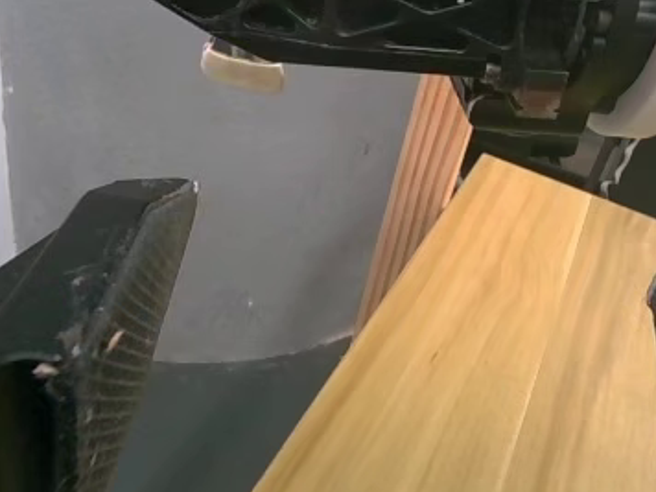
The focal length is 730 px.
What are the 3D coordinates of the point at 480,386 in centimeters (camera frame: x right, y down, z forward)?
(7.7, 7.1, 36.6)

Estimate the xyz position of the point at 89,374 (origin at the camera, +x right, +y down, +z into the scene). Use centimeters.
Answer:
(-2.1, 1.1, 6.6)

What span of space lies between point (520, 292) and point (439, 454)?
5.26 inches

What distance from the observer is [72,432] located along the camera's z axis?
2.59 inches

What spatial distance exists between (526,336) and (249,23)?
0.993 ft

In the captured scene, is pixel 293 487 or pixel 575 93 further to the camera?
pixel 293 487

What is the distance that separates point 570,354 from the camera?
0.39m

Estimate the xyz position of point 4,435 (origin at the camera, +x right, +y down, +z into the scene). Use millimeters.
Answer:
(-28, 16, 65)

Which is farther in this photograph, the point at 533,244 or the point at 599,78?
the point at 533,244

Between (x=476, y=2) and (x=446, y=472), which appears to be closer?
(x=476, y=2)

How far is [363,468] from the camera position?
12.59 inches

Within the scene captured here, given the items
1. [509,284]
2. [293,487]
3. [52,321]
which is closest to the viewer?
[52,321]

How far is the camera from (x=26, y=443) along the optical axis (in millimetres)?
67

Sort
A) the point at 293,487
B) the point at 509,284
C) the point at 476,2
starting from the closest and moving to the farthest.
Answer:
1. the point at 476,2
2. the point at 293,487
3. the point at 509,284

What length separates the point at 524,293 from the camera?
16.80 inches

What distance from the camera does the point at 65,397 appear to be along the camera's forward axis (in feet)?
0.21

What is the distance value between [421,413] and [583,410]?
84mm

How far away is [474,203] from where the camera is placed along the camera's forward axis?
1.664 ft

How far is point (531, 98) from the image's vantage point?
0.483 ft

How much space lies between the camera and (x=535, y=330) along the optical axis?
0.40 m

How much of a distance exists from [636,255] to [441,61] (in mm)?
373

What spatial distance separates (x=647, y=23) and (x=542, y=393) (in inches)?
10.22
